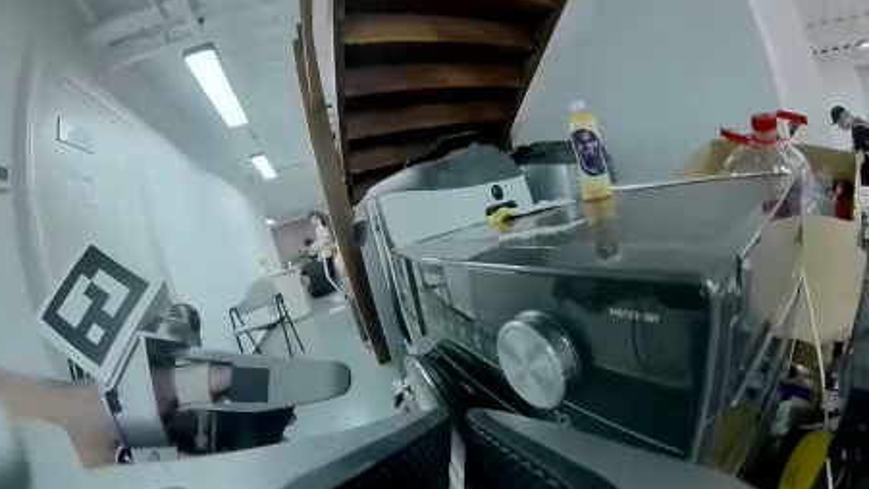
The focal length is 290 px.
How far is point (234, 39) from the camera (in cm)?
134.7
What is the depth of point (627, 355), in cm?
13.4
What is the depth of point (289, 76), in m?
2.063
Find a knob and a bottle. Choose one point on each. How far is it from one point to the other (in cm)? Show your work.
Knob: at (540, 357), depth ≈ 16.7 cm
Bottle: at (586, 151), depth ≈ 54.7 cm
Difference in the image plane ≈ 36.3 cm
Depth difference = 54.7 − 16.7 = 38.0 cm
Straight-line distance = √(difference in the image plane² + depth difference²) = √(36.3² + 38.0²) = 52.6 cm
